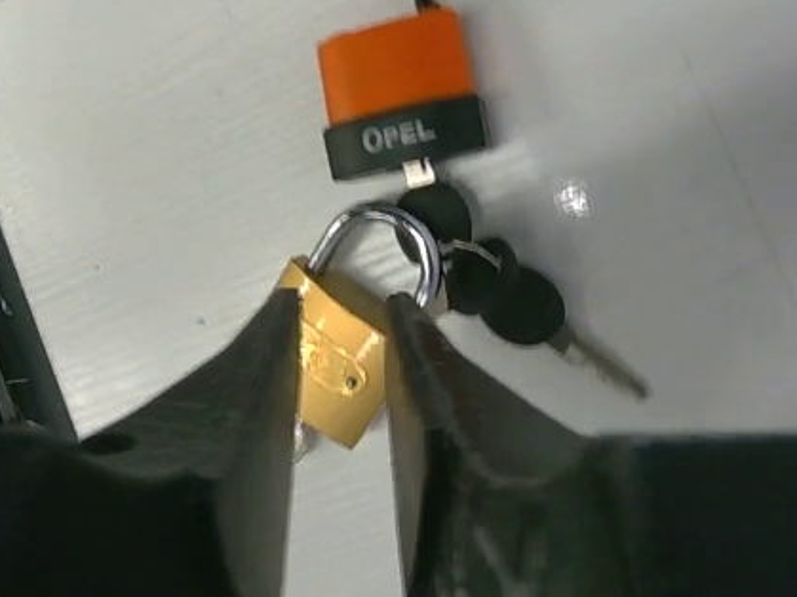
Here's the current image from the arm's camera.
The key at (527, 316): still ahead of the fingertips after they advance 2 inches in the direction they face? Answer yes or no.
No

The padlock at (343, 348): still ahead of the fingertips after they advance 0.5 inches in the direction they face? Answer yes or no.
Yes

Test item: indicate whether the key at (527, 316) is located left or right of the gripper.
Pretty sure it's right.

